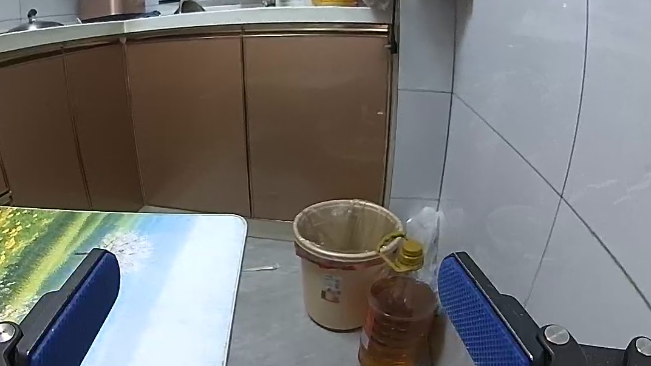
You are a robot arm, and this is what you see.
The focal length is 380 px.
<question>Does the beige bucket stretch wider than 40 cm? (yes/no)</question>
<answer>no</answer>
